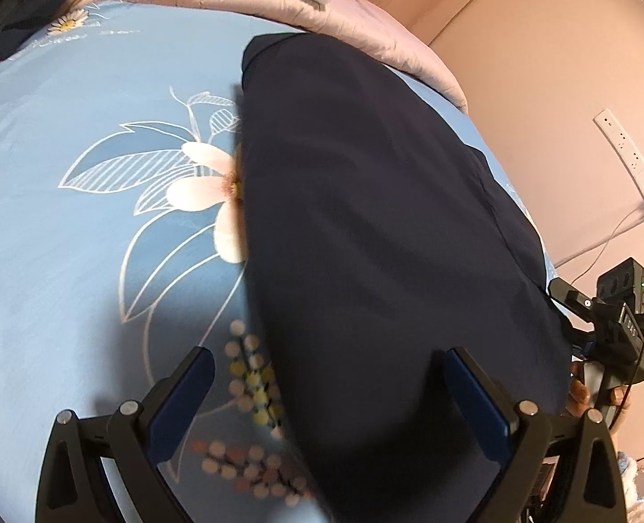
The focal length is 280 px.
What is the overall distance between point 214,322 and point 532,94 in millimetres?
1327

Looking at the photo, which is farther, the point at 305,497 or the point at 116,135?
the point at 116,135

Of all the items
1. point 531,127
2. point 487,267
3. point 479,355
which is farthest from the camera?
point 531,127

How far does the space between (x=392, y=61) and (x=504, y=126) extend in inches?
29.18

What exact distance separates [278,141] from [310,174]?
0.04 meters

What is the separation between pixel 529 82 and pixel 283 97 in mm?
1230

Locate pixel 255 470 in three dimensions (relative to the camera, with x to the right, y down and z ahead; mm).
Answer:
(-37, 110, 112)

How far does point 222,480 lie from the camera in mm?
102

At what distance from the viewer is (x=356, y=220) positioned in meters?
0.15

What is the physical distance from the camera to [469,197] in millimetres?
185

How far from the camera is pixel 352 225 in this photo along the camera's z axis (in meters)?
0.15

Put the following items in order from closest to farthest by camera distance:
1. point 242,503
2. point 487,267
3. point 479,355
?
point 242,503
point 479,355
point 487,267

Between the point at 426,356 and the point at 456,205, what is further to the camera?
the point at 456,205

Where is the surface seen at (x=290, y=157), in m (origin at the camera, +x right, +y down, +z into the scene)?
(-0.019, -0.063, 0.157)

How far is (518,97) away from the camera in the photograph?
792 mm

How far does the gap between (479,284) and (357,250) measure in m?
0.09

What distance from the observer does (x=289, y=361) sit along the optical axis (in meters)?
0.12

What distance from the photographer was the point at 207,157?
19.6 centimetres

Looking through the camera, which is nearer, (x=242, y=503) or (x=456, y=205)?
(x=242, y=503)

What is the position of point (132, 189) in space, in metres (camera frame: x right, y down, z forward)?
(-0.132, -0.052, 0.155)

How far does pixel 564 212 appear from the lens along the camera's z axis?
0.75 meters

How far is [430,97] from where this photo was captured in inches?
20.56

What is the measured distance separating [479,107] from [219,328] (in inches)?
53.14
